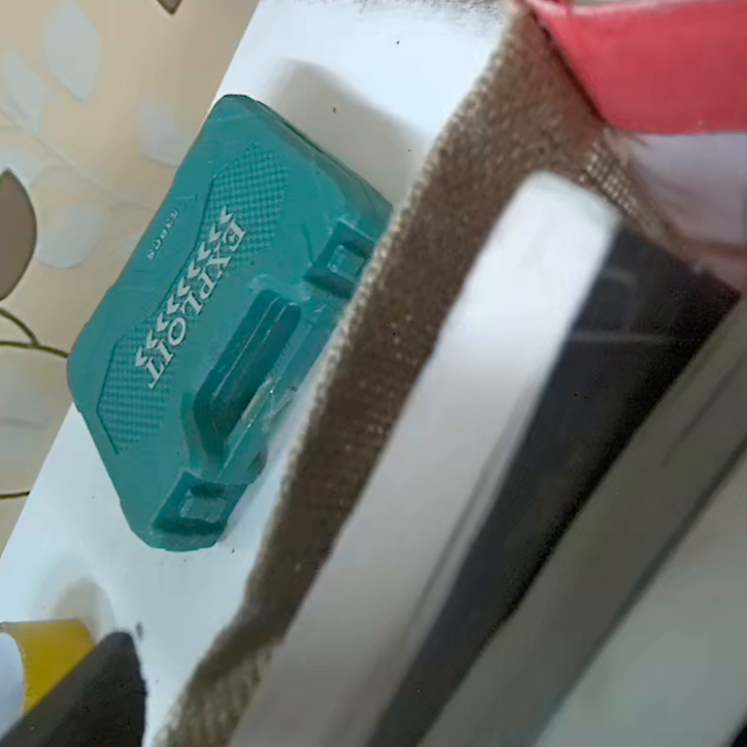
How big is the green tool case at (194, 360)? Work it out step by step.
Real size: about 25.0 cm
Edge pixels: (117, 493), (318, 148)
Size in pixels = sqrt((318 - 117)^2 + (493 - 148)^2) = 399 px
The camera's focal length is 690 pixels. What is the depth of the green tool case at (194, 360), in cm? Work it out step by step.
Depth = focal length * real size / size in pixels = 690 * 25.0 / 399 = 43.2 cm
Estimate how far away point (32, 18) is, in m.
0.587
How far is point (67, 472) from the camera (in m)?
0.598
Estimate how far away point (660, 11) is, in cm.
9.1
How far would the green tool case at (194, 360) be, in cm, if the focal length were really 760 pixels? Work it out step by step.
Depth = focal length * real size / size in pixels = 760 * 25.0 / 399 = 47.6 cm
